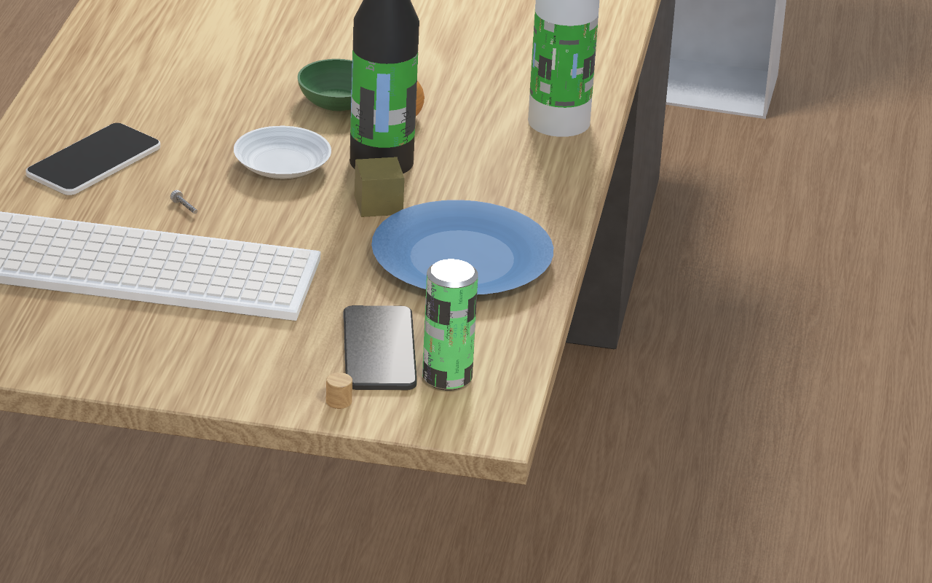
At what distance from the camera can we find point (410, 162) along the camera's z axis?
11.366 feet

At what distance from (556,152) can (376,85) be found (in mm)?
259

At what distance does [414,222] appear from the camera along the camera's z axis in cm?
334.4

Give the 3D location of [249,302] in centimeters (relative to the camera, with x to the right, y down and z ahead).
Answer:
(-23.5, 1.1, 318.3)

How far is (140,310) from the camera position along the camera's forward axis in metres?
3.185

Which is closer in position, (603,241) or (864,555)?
(864,555)

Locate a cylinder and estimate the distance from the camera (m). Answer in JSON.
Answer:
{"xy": [338, 390], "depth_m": 3.030}

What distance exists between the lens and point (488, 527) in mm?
4124

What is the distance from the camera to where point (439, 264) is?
9.965 feet

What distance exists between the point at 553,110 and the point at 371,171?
0.937ft

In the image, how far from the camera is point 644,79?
4368 mm

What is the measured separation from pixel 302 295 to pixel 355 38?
34.8cm

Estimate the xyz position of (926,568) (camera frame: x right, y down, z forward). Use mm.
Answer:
(641, 385, 4090)

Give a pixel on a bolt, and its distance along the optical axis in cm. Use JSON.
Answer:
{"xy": [178, 198], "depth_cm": 337.2}

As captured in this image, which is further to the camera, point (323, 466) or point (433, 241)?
point (323, 466)

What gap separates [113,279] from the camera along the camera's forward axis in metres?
3.203

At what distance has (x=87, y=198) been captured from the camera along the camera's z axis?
338.0 cm

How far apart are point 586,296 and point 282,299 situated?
1353mm

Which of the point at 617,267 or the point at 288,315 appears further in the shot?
the point at 617,267
